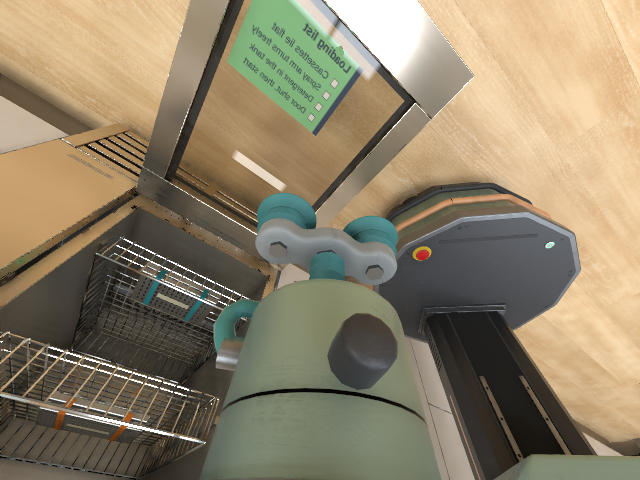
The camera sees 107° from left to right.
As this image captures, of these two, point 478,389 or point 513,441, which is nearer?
point 513,441

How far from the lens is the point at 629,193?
2.503ft

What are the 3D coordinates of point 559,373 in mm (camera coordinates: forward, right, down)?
(1456, 1478, 824)

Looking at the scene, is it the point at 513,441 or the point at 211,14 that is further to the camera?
the point at 513,441

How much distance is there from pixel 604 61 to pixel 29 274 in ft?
4.162

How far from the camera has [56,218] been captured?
16.76 inches

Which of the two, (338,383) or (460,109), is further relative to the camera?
(460,109)

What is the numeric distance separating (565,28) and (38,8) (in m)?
1.229

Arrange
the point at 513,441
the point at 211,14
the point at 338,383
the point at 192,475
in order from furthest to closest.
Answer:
the point at 513,441, the point at 192,475, the point at 211,14, the point at 338,383

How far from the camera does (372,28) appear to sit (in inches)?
14.29

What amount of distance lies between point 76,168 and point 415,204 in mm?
837

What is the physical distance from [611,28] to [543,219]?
0.456 meters

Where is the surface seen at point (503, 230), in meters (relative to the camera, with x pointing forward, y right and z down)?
(0.570, 0.443, -0.023)

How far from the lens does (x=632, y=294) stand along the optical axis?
3.379 ft

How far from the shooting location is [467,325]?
691mm

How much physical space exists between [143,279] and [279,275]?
0.341m

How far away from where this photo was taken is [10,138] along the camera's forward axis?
1.584 feet

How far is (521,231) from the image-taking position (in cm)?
57.0

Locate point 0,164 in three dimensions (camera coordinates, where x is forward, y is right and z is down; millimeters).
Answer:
(424, -574, -136)

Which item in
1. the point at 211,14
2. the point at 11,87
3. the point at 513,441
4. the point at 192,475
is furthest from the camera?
the point at 11,87

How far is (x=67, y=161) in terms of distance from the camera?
1.662 feet

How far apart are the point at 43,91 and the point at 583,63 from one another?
141.9cm

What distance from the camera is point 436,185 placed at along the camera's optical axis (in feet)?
2.416
